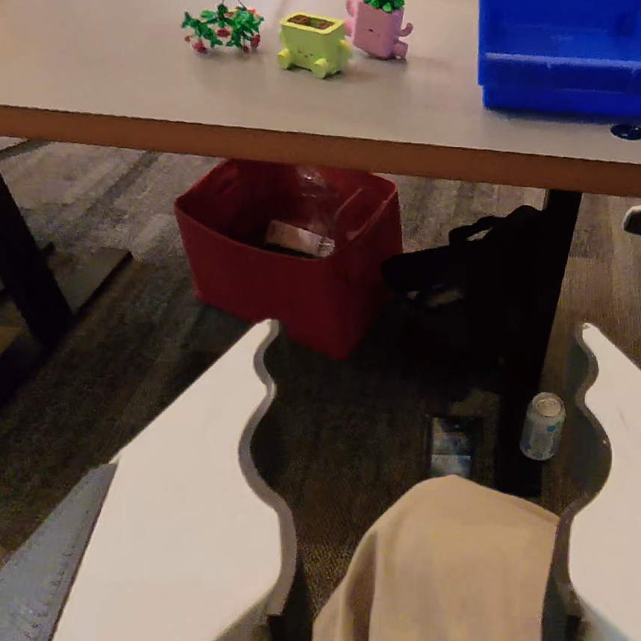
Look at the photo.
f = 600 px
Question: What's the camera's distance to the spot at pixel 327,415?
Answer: 1198 millimeters.

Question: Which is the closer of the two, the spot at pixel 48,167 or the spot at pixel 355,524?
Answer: The spot at pixel 355,524.

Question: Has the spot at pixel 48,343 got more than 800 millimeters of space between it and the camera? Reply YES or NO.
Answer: YES.

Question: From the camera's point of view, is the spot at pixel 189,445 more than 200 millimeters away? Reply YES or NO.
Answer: NO.

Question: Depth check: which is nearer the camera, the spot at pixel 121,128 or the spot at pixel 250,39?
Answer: The spot at pixel 121,128.

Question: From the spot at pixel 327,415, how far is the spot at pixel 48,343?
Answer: 630 millimeters.

